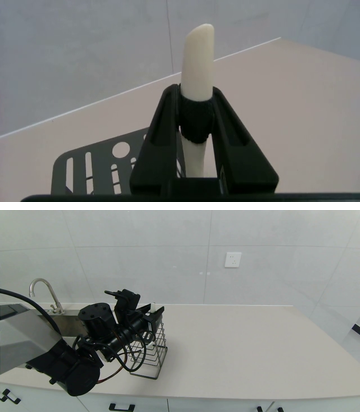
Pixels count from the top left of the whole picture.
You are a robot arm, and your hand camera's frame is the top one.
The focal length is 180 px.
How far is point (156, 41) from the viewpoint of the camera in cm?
48.5

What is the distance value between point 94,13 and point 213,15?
314 millimetres

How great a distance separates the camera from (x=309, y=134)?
40.1cm

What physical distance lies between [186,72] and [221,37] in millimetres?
553

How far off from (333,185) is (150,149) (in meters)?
0.401

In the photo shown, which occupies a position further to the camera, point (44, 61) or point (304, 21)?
point (304, 21)

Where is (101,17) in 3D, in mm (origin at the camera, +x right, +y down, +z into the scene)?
(-164, -182, 390)

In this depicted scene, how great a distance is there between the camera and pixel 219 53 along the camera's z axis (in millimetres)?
617

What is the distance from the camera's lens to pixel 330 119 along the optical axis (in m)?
0.429

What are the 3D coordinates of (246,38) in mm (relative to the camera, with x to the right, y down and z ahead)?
(235, -228, 646)

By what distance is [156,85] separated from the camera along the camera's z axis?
1.776ft

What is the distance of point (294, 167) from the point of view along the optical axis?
34.6 centimetres

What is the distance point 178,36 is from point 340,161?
45.8 cm

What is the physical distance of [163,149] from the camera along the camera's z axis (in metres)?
0.072

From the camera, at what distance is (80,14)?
0.368 m

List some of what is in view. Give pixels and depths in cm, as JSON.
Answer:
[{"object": "white utensil", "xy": [198, 53], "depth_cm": 8.2}]

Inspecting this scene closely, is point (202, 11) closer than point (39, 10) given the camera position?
No
